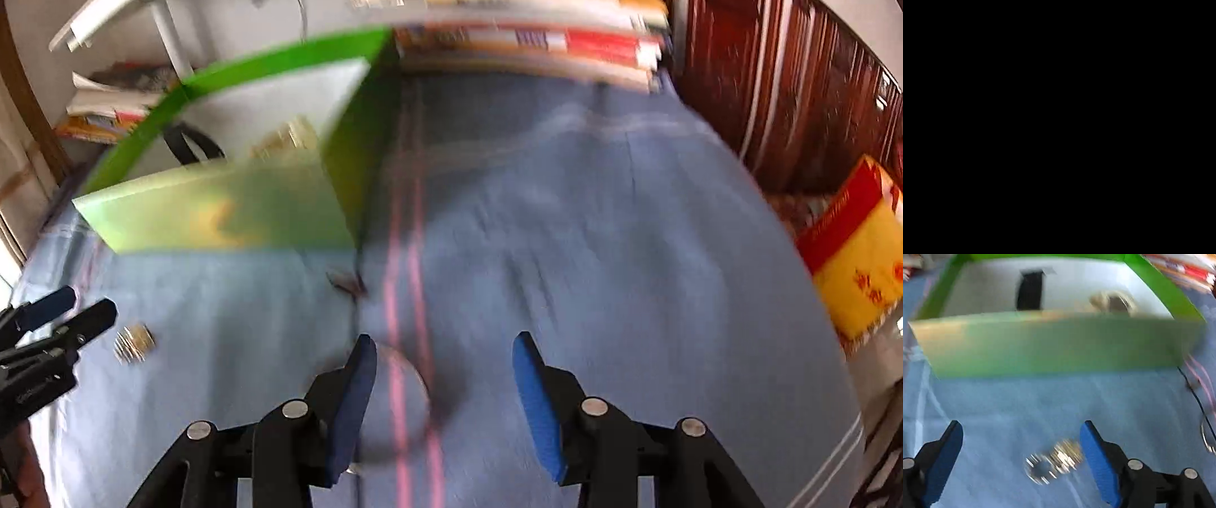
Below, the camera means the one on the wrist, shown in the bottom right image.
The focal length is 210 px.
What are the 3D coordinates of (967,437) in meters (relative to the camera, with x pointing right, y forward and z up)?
(-0.073, 0.154, -0.048)

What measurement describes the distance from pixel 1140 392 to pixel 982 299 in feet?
0.77

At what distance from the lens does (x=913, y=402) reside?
0.16 m

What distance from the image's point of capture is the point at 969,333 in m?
0.14

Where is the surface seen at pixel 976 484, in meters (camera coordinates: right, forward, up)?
(-0.058, 0.133, -0.079)

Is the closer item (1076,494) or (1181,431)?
(1076,494)

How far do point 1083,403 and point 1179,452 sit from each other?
108 mm

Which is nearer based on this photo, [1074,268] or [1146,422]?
[1146,422]

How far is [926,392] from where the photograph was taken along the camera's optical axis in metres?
0.17

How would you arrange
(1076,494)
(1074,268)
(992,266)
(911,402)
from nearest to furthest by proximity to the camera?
(1076,494) < (911,402) < (992,266) < (1074,268)

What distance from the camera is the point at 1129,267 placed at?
0.30 metres

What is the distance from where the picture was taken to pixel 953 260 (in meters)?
0.20

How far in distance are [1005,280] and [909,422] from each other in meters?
0.25

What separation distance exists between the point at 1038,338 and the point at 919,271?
0.38 metres

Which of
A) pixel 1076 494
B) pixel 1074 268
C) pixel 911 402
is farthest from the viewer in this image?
pixel 1074 268

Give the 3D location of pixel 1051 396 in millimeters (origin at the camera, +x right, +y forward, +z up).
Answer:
(-7, 186, -14)

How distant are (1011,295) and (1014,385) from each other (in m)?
0.15

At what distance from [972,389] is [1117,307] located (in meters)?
0.19

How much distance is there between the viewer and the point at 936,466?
0.225 ft

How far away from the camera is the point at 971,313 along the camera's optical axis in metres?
0.24

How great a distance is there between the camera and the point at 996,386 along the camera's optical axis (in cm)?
18.6

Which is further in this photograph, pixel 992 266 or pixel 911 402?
pixel 992 266

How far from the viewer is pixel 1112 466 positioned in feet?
0.26
